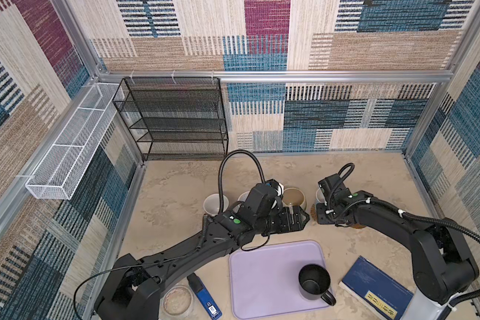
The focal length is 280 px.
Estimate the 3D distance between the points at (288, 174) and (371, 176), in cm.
34.0
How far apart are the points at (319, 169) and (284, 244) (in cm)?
38.6
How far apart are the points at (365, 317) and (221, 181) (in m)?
0.574
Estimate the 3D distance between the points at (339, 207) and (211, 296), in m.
0.475
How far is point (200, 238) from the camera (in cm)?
54.3
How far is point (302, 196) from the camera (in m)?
0.973
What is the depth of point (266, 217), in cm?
69.2
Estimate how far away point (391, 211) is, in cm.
59.6
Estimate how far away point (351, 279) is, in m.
0.866
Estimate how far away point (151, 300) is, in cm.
42.5
